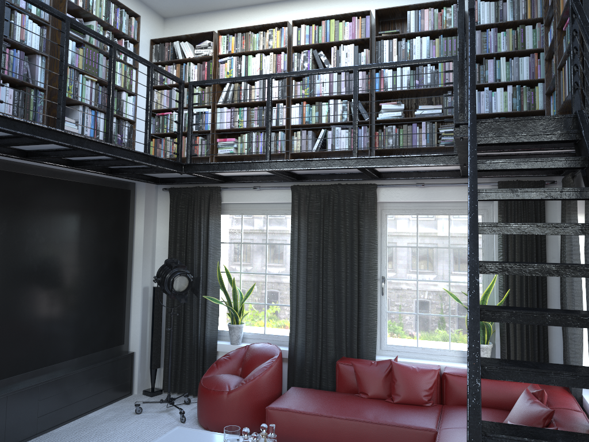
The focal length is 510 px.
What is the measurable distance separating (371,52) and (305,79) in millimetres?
736

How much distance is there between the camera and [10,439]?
169 inches

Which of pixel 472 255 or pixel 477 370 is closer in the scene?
pixel 477 370

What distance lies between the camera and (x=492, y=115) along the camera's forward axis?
15.8 feet

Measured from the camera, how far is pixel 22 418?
173 inches

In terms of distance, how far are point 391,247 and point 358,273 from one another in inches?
18.3

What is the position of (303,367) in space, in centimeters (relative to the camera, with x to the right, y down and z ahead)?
(9, 176, 536)

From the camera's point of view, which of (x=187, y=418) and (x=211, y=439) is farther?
(x=187, y=418)

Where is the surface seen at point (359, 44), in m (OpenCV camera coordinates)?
(0.69, -1.64, 5.36)

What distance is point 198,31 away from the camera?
6.22 m

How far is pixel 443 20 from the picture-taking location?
4.98m

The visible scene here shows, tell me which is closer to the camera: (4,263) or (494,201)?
(4,263)

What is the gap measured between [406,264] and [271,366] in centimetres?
173

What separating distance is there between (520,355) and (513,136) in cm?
269

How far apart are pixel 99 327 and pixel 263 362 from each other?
5.95ft

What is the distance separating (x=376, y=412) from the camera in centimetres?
425

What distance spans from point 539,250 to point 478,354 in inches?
149

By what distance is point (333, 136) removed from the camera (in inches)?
207

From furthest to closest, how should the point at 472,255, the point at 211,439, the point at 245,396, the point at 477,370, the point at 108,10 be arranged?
the point at 108,10 → the point at 245,396 → the point at 211,439 → the point at 472,255 → the point at 477,370

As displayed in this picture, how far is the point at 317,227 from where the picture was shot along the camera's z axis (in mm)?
5440

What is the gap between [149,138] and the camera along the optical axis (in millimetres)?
4535

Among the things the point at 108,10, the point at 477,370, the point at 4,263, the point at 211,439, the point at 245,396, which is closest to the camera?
the point at 477,370

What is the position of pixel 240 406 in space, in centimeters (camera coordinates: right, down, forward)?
(-49, 188, 465)
